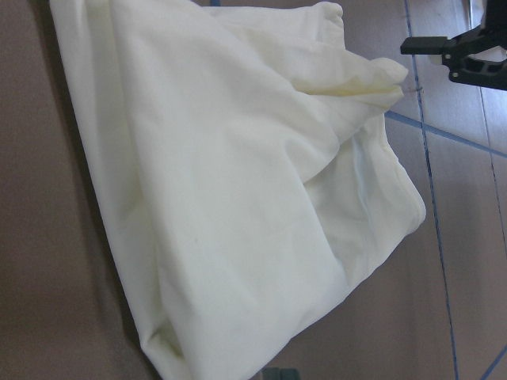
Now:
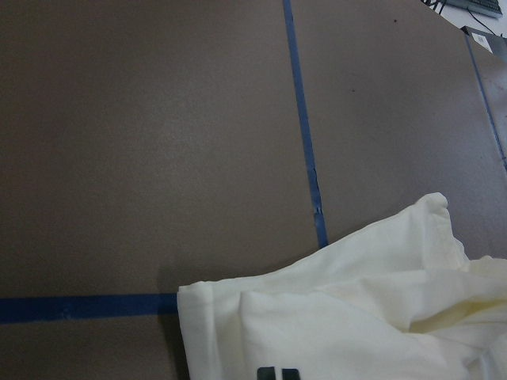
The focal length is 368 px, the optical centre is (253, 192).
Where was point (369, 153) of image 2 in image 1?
out of view
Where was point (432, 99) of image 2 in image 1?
out of view
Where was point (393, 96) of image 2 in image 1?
out of view
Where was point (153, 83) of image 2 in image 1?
out of view
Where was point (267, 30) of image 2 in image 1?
out of view
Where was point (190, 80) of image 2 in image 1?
out of view
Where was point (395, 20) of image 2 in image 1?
out of view
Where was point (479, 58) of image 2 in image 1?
out of view
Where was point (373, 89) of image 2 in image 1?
out of view
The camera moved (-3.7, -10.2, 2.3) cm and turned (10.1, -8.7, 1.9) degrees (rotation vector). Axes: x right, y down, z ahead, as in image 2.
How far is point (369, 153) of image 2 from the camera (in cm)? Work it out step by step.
In image 1: out of view, so can't triangulate
Estimated depth ~ 33.9 cm
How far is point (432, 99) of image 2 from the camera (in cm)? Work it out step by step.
In image 1: out of view, so can't triangulate
Estimated depth ~ 45.5 cm
